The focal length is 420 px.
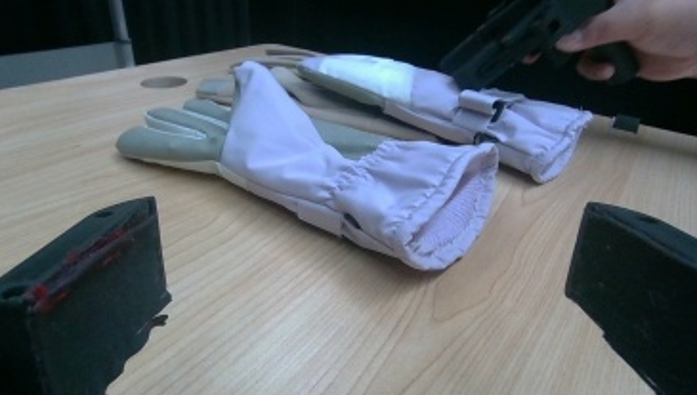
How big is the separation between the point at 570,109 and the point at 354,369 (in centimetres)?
26.0

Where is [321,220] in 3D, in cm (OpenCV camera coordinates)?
(-1.4, 1.2, 21.4)

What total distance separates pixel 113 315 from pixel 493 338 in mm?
149

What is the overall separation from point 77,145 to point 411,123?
25.9 cm

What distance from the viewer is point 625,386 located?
15.8cm

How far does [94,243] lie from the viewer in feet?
0.217

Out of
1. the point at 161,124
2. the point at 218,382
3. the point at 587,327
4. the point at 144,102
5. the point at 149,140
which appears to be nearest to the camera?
the point at 218,382

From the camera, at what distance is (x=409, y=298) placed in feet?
0.618

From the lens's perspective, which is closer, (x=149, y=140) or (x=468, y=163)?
(x=468, y=163)

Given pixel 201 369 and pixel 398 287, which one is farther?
pixel 398 287

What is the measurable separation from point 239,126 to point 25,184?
0.141 metres

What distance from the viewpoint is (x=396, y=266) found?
208mm

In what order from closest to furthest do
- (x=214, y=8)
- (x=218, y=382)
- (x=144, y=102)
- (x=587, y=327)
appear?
(x=218, y=382) < (x=587, y=327) < (x=144, y=102) < (x=214, y=8)

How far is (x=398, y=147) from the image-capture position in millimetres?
214

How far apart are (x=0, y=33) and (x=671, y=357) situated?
1.575m

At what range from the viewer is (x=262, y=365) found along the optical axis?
0.152 meters

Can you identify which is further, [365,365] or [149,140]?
[149,140]

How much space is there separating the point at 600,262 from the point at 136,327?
0.288ft

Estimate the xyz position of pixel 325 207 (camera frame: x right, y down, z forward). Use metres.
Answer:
(-0.012, 0.005, 0.210)

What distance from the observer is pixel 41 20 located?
1178 mm

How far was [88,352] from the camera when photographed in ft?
0.205

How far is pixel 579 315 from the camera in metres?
0.188

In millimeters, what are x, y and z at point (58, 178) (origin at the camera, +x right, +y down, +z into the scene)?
(-187, -12, 256)
